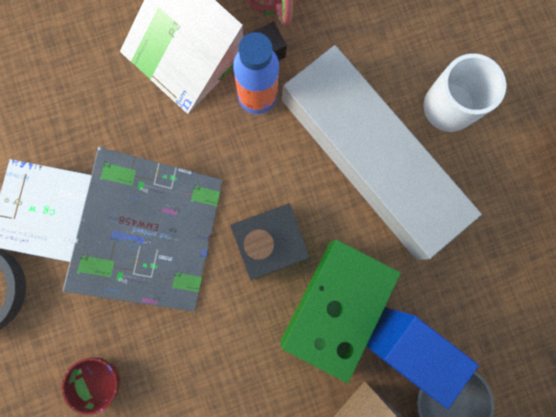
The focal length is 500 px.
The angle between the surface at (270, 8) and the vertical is 6°.
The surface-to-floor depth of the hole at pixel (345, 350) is 0.025m.
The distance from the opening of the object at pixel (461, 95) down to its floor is 0.066m.
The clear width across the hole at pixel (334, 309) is 0.016m.
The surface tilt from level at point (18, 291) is 89°.
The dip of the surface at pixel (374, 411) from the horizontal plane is 90°.
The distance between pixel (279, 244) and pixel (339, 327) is 0.102m.
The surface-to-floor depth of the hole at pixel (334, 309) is 0.014m.
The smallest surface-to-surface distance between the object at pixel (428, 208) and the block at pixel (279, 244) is 0.070m.
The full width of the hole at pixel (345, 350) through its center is 0.016m.
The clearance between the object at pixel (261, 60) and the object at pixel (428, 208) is 0.006m.
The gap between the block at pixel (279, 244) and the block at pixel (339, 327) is 0.013m.
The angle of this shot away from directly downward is 7°.
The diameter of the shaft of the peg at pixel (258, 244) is 0.030m.
